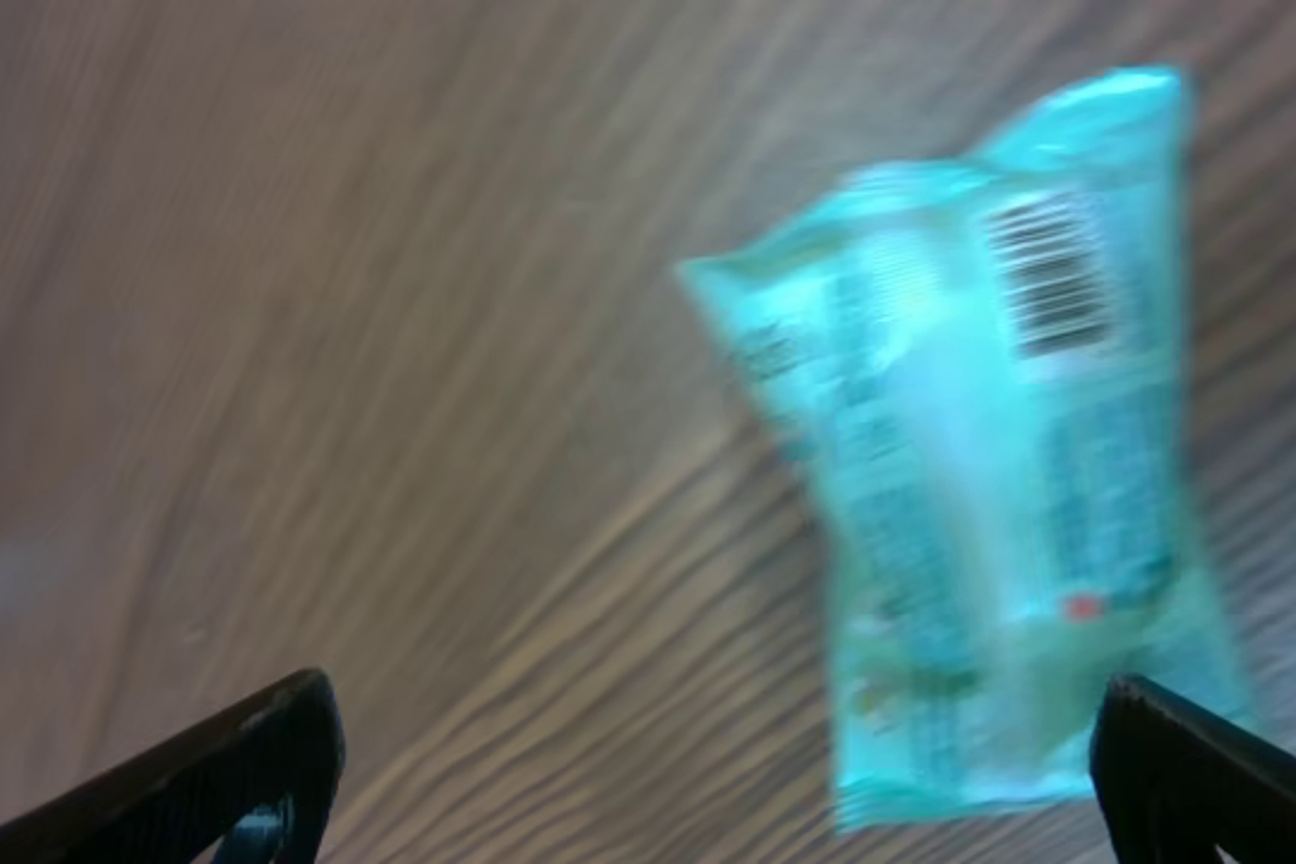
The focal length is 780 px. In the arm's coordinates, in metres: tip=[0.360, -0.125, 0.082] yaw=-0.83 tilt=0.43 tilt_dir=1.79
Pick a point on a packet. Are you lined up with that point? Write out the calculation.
Packet: at (946, 322)
Where the gripper would land: (856, 508)
Gap right in the picture ≈ 0.017 m
Gap up in the picture ≈ 0.042 m
Picture right, in the arm's axes = (cos(yaw), sin(yaw)) = (cos(-0.83), sin(-0.83)) = (0.675, -0.738)
Picture up, in the arm's axes = (-sin(yaw), cos(yaw)) = (0.738, 0.675)
Move = gap right × picture right + gap up × picture up = 0.017 × (0.675, -0.738) + 0.042 × (0.738, 0.675) = (0.042, 0.016) m
Goal = tip + move = (0.360, -0.125) + (0.042, 0.016) = (0.402, -0.109) m
Distance to move = √(0.042² + 0.016²) = 0.045 m
Lined up (within 0.02 m)? 0.045 ≥ 0.02, so no
